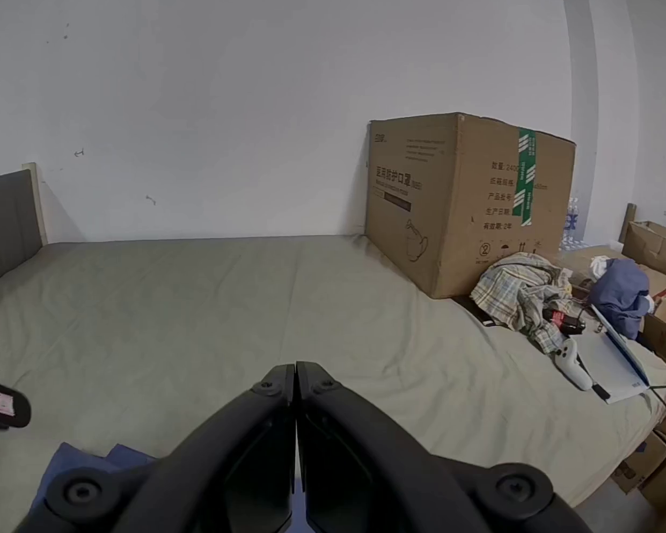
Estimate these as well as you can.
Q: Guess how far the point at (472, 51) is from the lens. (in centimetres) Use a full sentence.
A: Measured from the camera, the point at (472, 51) is 111.8 cm away.
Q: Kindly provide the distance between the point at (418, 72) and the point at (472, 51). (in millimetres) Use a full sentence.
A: The distance from the point at (418, 72) to the point at (472, 51) is 337 mm.
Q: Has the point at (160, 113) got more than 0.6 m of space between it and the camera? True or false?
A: True.
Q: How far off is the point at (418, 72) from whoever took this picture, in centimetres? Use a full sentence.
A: The point at (418, 72) is at a depth of 112.8 cm.
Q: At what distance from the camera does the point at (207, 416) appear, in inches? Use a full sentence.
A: Measured from the camera, the point at (207, 416) is 16.4 in away.
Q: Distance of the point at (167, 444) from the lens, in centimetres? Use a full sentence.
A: The distance between the lens and the point at (167, 444) is 35.1 cm.
